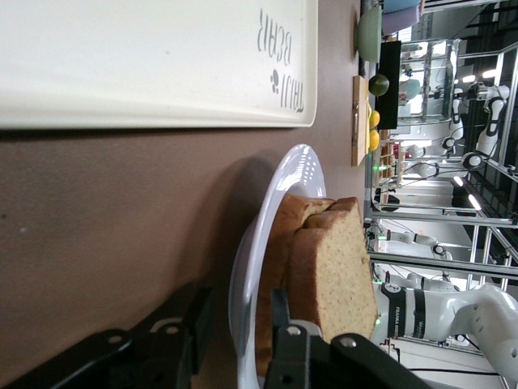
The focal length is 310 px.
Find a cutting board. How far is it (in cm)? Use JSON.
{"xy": [360, 84], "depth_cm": 80.8}
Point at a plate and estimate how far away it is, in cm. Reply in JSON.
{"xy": [299, 176], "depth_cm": 23.4}
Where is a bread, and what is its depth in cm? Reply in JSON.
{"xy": [320, 267], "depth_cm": 18.3}
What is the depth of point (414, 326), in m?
0.69
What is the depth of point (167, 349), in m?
0.11
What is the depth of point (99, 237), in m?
0.11
